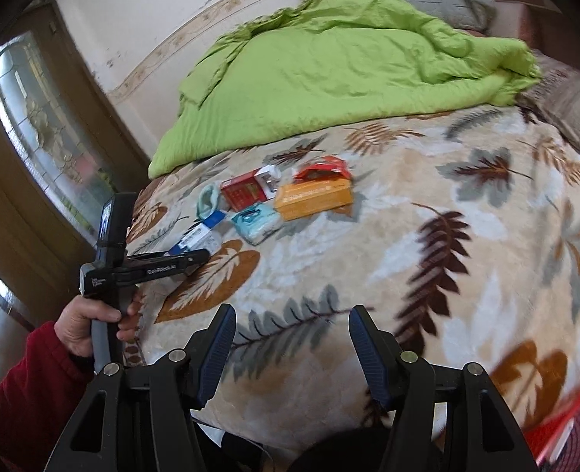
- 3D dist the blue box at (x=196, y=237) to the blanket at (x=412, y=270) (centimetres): 27.8
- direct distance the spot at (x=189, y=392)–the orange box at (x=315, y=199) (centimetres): 26.7
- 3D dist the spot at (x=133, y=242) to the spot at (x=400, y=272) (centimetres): 58.7
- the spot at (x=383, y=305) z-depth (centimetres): 18.3
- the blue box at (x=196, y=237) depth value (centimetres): 32.3
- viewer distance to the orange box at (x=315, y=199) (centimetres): 30.0
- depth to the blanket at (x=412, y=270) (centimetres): 19.1
